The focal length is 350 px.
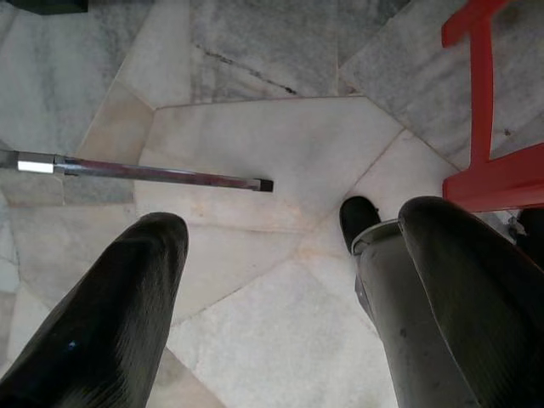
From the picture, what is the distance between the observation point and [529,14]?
1.887ft

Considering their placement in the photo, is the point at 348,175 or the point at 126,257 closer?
the point at 126,257

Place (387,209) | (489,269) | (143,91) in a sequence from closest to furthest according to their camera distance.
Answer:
(489,269)
(387,209)
(143,91)

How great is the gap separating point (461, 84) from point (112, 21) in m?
0.682

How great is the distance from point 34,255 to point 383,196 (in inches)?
29.47

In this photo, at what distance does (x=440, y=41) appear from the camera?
596mm

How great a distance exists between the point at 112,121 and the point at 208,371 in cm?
54.7

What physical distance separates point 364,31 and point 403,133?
0.195m

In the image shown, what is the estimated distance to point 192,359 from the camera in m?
0.698

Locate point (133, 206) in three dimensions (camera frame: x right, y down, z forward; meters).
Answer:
(-0.292, 0.006, 0.711)

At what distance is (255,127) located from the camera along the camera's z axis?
659 millimetres

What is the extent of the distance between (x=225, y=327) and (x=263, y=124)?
402 millimetres

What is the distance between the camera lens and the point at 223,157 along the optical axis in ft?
2.209

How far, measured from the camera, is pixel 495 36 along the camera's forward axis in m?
0.586

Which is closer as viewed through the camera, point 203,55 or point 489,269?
point 489,269

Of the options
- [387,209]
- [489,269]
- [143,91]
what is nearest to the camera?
[489,269]

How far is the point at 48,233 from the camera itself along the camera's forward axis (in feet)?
2.462

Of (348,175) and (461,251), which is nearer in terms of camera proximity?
(461,251)

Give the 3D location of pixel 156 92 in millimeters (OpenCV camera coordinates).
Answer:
(-236, -223, 691)

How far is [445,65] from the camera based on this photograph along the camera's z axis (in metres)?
0.598

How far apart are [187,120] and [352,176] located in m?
0.337

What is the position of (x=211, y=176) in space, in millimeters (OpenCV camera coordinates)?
(-100, -43, 546)

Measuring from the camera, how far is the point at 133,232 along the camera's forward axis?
8.0 centimetres
